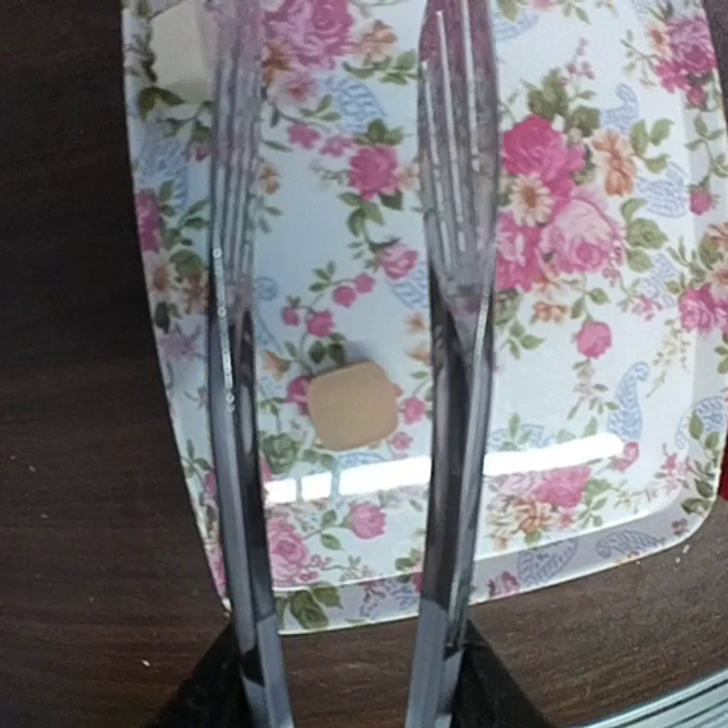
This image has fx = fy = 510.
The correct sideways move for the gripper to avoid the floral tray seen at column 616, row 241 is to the left.
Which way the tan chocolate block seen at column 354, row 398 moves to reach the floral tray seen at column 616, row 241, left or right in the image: right.
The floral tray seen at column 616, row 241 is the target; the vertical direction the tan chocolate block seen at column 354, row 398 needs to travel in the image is up.
